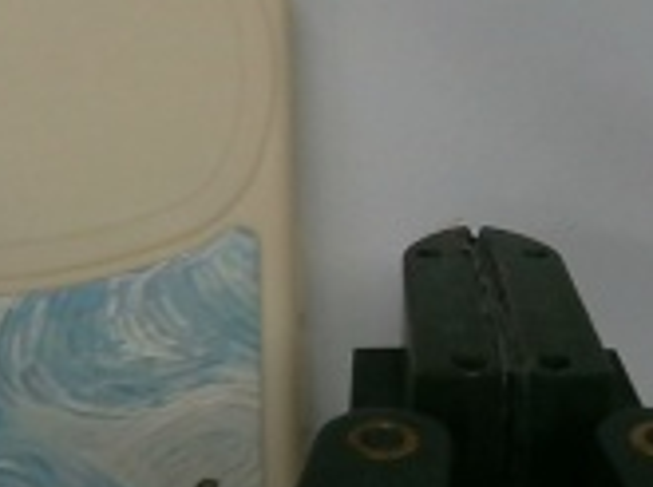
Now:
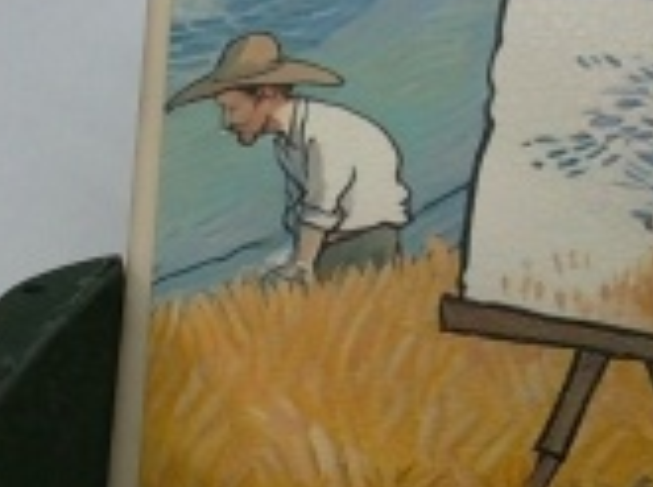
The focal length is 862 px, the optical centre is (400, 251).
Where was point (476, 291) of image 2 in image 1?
out of view
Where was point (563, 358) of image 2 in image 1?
out of view
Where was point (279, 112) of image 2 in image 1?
moved
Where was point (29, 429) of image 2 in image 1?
out of view
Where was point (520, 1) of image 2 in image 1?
moved
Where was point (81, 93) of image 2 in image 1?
out of view
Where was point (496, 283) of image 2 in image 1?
out of view
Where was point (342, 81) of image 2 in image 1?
moved
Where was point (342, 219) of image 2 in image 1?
out of view
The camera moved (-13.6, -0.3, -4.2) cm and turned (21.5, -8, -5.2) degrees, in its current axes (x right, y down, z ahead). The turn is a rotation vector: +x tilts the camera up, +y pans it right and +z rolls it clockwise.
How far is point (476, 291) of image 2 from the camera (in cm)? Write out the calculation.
In image 1: out of view, so can't triangulate
Depth: about 8.1 cm
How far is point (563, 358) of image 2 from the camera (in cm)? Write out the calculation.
In image 1: out of view, so can't triangulate
Depth: about 8.0 cm
